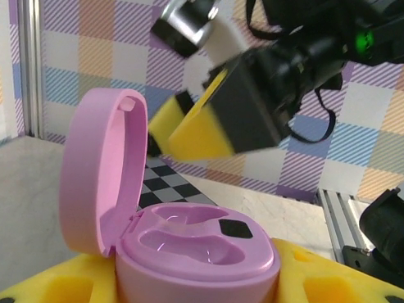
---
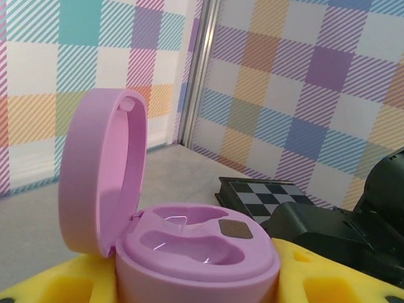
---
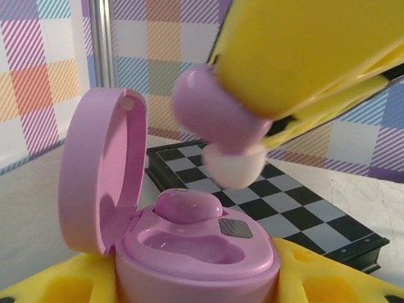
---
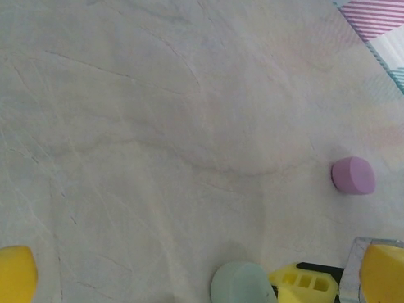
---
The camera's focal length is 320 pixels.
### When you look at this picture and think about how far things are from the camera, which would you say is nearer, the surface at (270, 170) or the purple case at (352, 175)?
The surface at (270, 170)

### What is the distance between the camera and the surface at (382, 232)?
Around 0.422m

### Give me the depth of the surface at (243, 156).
Around 0.280m

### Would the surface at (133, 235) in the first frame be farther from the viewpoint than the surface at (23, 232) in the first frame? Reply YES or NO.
NO

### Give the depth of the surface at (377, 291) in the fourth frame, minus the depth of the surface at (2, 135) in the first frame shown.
-0.668m

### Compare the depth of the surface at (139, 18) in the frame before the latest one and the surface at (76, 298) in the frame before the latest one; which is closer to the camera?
The surface at (76, 298) in the frame before the latest one

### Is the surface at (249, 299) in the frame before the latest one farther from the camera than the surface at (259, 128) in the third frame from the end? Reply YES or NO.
NO

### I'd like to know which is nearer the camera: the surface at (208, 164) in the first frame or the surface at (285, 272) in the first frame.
The surface at (285, 272) in the first frame

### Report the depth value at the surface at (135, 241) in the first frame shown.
Around 0.072m

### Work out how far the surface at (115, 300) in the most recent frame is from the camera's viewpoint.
Around 0.186m

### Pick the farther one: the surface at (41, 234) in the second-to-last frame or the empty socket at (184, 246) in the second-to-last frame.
The surface at (41, 234) in the second-to-last frame

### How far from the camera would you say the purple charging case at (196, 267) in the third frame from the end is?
Around 0.064m

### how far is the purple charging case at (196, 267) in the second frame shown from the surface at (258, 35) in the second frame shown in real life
Around 0.827m

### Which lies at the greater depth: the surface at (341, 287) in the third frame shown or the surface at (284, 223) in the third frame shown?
The surface at (284, 223) in the third frame shown

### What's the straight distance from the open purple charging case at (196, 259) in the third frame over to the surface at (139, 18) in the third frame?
Around 0.770m

